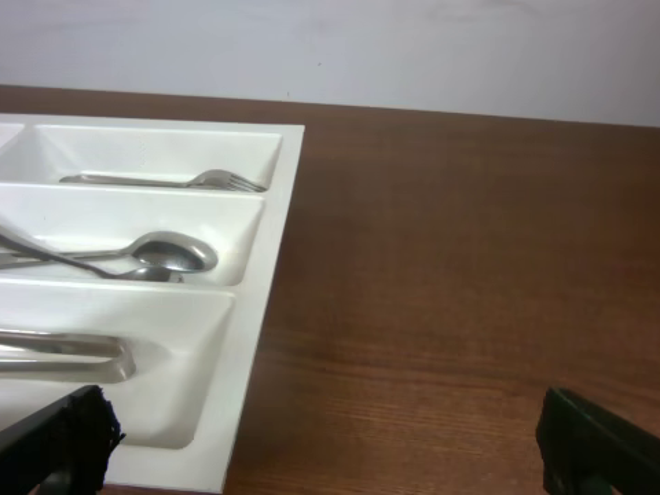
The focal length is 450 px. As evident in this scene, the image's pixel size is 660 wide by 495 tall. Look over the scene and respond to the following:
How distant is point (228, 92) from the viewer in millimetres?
601

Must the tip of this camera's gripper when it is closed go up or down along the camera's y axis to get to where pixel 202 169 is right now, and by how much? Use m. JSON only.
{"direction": "up", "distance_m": 0.111}

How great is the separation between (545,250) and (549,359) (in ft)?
0.400

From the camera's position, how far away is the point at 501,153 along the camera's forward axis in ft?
1.767

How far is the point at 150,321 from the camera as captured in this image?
0.968ft

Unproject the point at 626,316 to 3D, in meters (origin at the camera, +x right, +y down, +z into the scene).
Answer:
(0.221, 0.052, 0.334)

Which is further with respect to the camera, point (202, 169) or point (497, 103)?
point (497, 103)

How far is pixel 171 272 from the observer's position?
355 mm

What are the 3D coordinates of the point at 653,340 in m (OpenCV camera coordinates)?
(0.230, 0.066, 0.318)

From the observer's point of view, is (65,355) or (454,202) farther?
(454,202)

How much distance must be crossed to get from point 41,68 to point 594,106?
74.7cm

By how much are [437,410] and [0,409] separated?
0.907ft

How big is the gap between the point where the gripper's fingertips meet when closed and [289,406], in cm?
19.7

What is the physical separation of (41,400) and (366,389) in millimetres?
210

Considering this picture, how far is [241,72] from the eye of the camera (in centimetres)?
58.2

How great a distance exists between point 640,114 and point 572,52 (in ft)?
0.421

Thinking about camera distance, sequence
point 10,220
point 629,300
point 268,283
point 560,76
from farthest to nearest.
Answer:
point 560,76
point 10,220
point 629,300
point 268,283

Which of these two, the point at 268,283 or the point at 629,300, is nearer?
the point at 268,283

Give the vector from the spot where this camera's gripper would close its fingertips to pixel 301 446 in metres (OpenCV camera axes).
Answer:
(-0.015, 0.081, 0.165)

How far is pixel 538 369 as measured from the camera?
11.81 inches

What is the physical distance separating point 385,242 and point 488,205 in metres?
0.125

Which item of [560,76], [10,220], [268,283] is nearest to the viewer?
[268,283]

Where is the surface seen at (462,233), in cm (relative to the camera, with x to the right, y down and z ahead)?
(12.3, -1.3, 41.5)

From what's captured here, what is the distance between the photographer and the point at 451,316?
336 mm

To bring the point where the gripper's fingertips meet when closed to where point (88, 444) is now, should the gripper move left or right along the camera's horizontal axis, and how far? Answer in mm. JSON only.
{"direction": "left", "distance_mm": 45}

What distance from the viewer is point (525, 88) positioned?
564 mm

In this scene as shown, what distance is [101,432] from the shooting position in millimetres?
90
